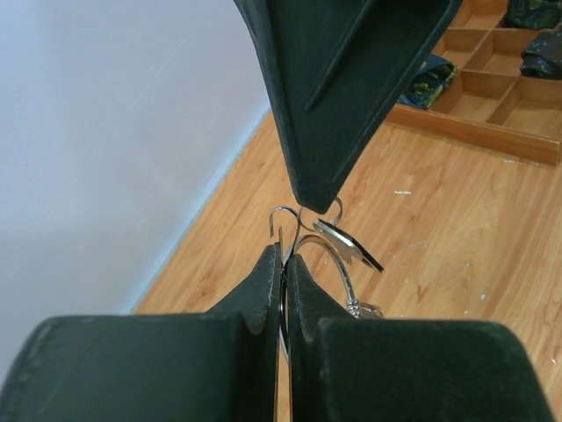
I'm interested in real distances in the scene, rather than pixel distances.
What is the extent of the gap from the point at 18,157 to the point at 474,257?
0.690m

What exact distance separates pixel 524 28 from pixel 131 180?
27.80 inches

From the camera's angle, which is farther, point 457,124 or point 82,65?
point 82,65

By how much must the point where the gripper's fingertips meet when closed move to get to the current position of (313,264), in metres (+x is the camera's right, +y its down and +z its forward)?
(0.043, 0.061, 0.396)

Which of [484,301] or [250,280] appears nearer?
[250,280]

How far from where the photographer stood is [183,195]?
762mm

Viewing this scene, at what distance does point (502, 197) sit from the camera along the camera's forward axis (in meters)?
0.440

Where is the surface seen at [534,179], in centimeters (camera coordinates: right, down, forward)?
(31.4, -4.4, 43.0)

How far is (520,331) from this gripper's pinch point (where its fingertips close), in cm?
34.8

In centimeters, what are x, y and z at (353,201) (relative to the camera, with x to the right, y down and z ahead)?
(11.0, -2.0, 56.3)

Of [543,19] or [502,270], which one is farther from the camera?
[543,19]

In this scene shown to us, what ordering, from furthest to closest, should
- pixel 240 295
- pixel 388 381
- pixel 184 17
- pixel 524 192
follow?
pixel 184 17 → pixel 524 192 → pixel 240 295 → pixel 388 381

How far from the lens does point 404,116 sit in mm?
558

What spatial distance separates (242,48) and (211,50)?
0.268 ft

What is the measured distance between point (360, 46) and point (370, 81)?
0.037 ft

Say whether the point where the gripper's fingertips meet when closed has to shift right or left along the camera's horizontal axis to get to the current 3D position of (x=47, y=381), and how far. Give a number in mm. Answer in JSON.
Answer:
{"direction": "left", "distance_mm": 20}

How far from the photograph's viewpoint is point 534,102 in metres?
0.473

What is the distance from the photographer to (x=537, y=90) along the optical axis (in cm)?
45.2

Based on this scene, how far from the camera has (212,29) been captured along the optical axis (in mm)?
702

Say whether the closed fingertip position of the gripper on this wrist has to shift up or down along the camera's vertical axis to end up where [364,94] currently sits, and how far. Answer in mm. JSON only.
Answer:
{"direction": "up", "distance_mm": 58}

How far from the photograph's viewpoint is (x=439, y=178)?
501mm

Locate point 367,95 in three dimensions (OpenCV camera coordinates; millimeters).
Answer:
(27, -39, 113)

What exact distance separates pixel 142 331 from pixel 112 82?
689mm

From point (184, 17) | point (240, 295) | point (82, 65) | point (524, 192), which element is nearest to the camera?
point (240, 295)

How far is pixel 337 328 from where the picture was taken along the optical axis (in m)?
0.033

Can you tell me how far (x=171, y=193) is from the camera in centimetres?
74.2

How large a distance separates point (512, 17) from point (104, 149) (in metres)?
0.700
